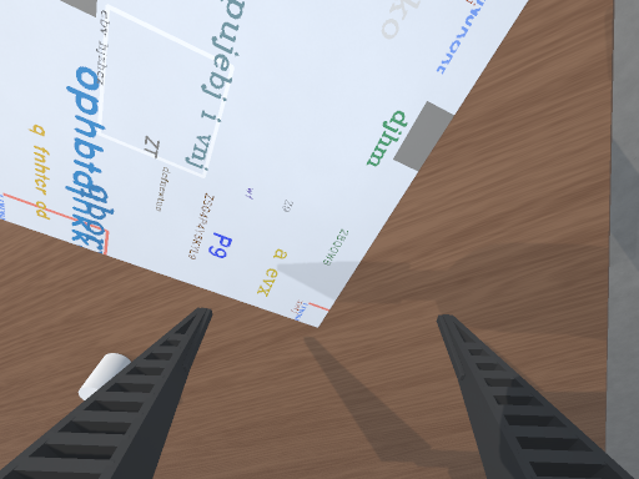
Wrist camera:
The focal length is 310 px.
in the picture how much farther away the cap at (104, 373) is than the spot at pixel (209, 157)
[A] 2.8 cm
[B] 6.2 cm
-> B
Estimate, in the real 3D scene, the distance from the spot at pixel (209, 157) to the cap at (104, 373).
[A] 3.1 cm
[B] 9.5 cm
[C] 16.7 cm
[D] 5.4 cm
-> C
Distance from camera to the spot at pixel (293, 396): does it exceed 49 cm?
[A] No
[B] Yes
-> A
How far is the spot at pixel (267, 408) from me, looking through this camera?
[A] 108.9 cm
[B] 24.6 cm
[C] 51.8 cm
[D] 11.7 cm
-> B
